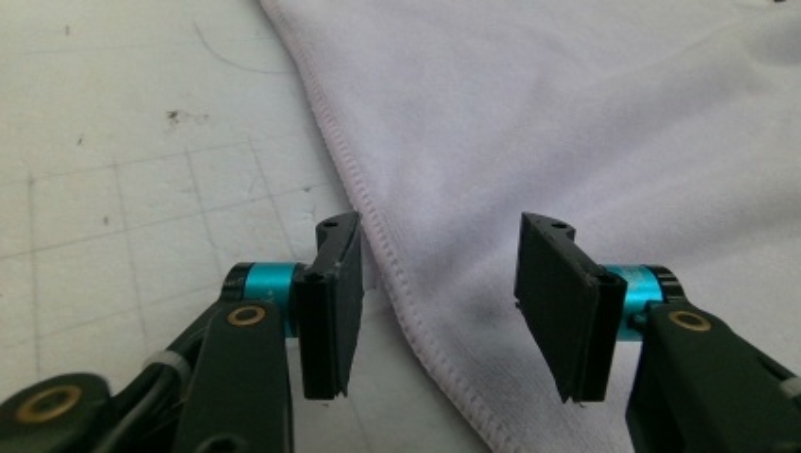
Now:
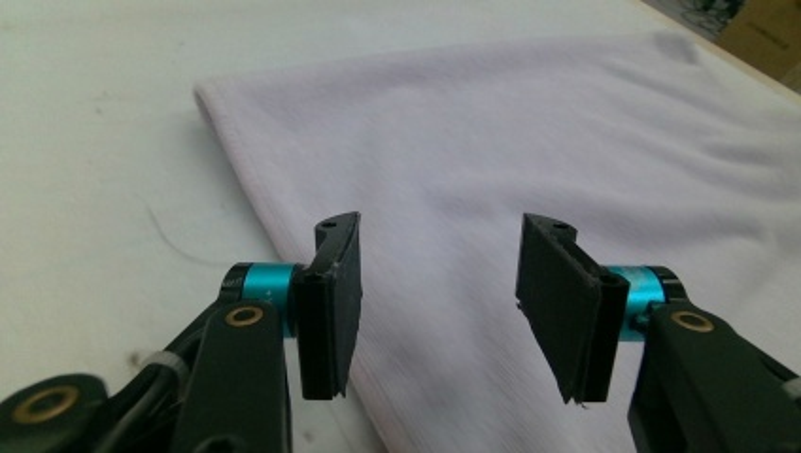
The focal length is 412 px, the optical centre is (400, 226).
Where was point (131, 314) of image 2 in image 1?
[173, 88]
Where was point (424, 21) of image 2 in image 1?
out of view
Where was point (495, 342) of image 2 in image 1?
[483, 166]
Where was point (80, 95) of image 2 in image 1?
out of view
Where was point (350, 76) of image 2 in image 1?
out of view
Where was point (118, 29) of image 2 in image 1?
out of view
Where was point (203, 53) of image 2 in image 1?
out of view
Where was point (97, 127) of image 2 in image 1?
out of view
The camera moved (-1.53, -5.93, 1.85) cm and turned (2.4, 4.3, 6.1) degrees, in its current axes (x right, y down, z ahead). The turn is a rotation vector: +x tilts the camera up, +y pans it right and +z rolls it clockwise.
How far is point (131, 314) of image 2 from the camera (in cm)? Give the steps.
Same point in image 1: (173, 88)
Lens distortion: small
Without the rotation = (173, 88) rotated by (-2.4, -4.3, -6.1) degrees = (121, 128)
Disparity in y = 128 − 314 = -186 px
Pixels from centre = 128 − 226 = -98 px
Depth = (focal length × move down − pixels from centre × move ahead) / disparity = (412 × (-5.93) − (-98) × 1.85) / (-186) = (-2443.16 − (-181.3)) / (-186) = -2261.86 / (-186) = 12.2 cm
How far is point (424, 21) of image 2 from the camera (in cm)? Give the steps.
Same point in image 1: out of view, so can't triangulate
Depth by eye ≈ 28.4 cm
